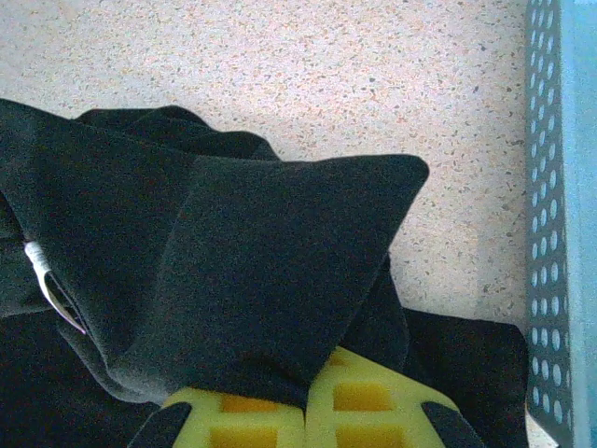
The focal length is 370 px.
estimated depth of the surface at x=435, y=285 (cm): 22.7
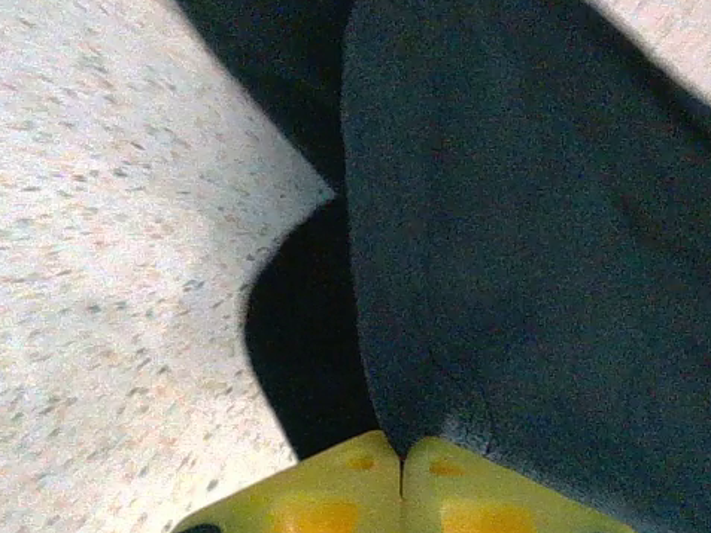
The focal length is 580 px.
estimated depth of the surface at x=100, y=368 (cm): 19.7
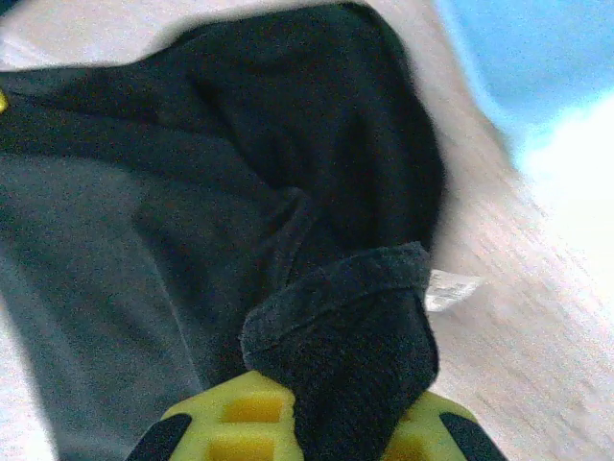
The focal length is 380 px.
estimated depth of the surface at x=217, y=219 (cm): 23.1
